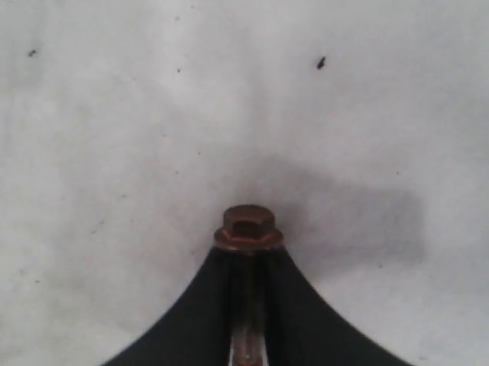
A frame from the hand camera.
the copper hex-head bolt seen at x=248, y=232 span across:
0.7 inches.
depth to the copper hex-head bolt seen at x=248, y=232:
4.3 inches.
